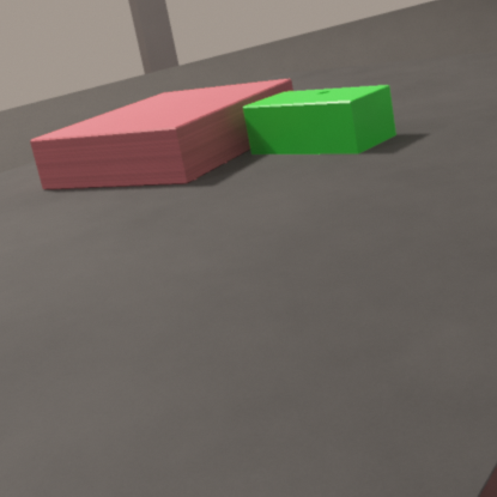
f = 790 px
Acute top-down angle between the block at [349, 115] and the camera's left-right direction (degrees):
41
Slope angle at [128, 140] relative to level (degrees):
90
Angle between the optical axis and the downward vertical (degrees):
72
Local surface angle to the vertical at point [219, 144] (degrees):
0
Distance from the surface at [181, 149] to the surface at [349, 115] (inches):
3
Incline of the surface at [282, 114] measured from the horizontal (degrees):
90
